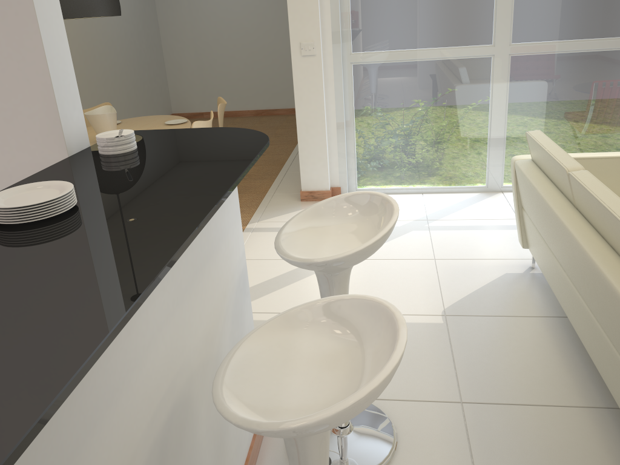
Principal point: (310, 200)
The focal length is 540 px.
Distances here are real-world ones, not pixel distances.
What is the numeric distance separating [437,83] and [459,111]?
1.04 ft

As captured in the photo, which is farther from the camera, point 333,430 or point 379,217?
point 333,430

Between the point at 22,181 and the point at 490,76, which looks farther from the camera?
the point at 490,76

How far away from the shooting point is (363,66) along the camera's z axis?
15.0 ft

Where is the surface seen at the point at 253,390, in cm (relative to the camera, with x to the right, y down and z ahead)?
(-12, 42, 118)

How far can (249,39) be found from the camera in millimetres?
8603

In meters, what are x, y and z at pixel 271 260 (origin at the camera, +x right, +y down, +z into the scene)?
(-0.27, 0.42, 3.81)

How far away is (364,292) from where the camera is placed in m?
3.29

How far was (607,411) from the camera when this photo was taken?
2245mm

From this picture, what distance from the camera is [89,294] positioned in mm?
978

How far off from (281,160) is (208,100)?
3322mm

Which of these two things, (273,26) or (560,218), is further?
(273,26)

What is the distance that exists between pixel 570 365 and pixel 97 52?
6.44 m

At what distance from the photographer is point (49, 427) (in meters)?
0.87

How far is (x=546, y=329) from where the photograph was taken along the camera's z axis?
2811 mm

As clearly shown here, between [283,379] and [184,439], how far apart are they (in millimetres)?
417

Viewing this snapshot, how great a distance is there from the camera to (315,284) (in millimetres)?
3429

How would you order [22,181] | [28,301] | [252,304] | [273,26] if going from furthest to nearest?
[273,26] > [252,304] > [22,181] > [28,301]

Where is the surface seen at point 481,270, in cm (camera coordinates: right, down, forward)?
(111, 45, 345)

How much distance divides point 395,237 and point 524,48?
6.24 feet

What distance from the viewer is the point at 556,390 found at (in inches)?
93.8

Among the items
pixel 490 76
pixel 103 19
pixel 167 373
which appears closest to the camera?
pixel 167 373

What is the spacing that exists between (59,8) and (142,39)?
6620 millimetres
